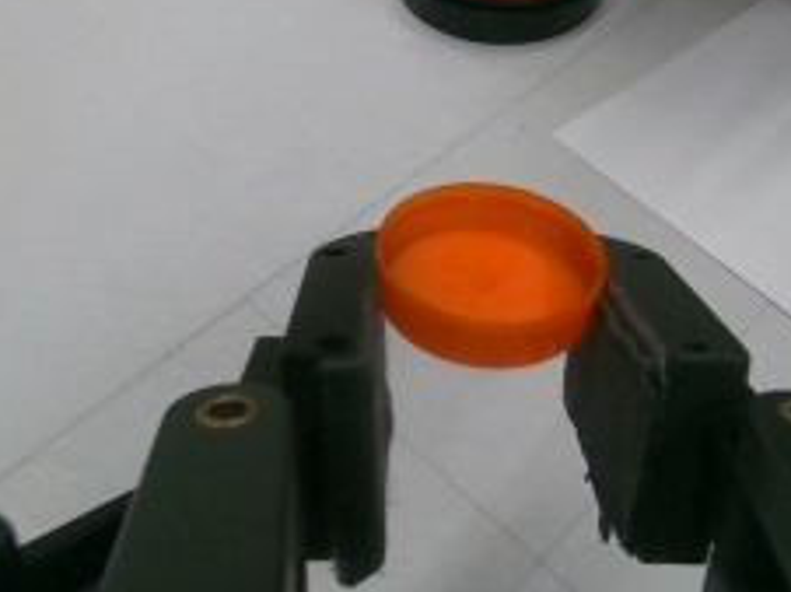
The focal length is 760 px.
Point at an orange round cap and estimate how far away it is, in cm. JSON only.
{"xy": [491, 271], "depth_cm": 10.5}
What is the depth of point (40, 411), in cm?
16.7
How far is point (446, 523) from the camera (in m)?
0.15
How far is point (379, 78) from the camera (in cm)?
22.7
